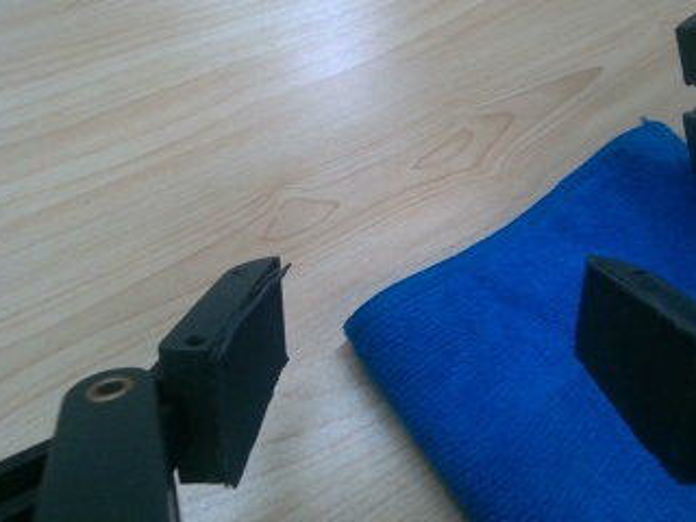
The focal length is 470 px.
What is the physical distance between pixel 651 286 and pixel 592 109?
0.583 feet

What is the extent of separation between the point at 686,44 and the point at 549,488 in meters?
0.15

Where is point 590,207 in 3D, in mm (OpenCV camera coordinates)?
(91, -20, 170)

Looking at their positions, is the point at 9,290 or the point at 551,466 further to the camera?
the point at 9,290

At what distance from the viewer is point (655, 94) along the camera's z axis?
0.23 m

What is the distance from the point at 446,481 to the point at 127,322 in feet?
0.35

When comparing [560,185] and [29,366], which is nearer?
[29,366]

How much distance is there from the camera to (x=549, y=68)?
0.782ft

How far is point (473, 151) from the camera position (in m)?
0.20

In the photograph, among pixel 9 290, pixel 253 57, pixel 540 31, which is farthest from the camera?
pixel 540 31

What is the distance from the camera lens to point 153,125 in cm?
19.7

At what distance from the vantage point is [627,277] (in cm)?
8.4

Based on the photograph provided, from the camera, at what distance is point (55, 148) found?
188mm

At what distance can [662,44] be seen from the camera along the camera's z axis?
0.850ft

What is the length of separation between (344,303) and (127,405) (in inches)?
3.99

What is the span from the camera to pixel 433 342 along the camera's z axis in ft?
0.44

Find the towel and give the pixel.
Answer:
(570, 359)

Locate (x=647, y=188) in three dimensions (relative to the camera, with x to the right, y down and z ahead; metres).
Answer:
(0.111, -0.027, 0.167)
